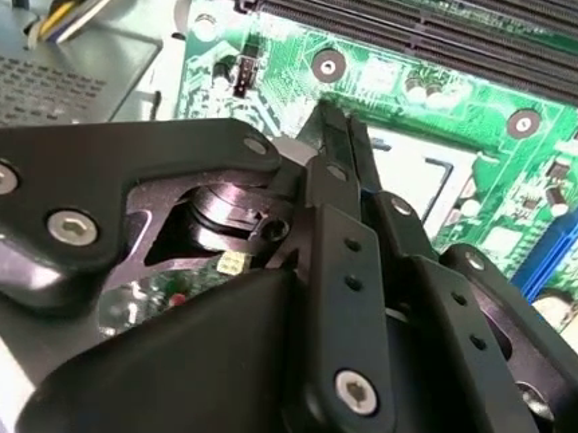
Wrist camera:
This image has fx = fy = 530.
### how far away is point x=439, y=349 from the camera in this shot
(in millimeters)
90 mm.

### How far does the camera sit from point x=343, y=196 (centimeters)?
12.2 cm.

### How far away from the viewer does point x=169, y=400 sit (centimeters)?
6.2 cm.

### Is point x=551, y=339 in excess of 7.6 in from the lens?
No.

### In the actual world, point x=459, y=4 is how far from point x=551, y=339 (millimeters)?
111 mm.

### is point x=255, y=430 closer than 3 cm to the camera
No.

